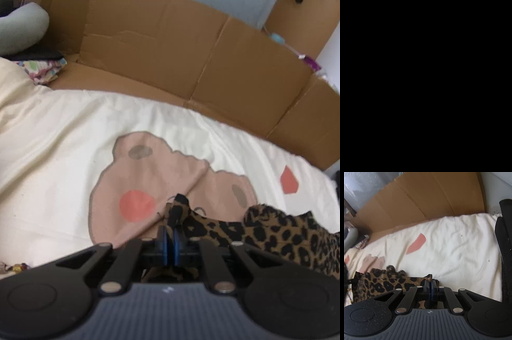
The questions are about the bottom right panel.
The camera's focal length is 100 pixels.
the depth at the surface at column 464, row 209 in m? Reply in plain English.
The distance from the camera to the surface at column 464, row 209 comes out to 0.279 m.
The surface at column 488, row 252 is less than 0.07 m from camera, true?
no
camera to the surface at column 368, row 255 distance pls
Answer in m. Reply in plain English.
The range from the camera to the surface at column 368, row 255 is 0.425 m.
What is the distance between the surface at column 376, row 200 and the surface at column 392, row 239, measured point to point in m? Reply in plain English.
distance from the surface at column 376, row 200 to the surface at column 392, row 239 is roughly 0.234 m
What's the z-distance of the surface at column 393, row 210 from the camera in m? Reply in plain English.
The photo places the surface at column 393, row 210 at a depth of 0.395 m.
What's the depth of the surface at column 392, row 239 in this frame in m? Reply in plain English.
The z-distance from the camera to the surface at column 392, row 239 is 0.391 m.
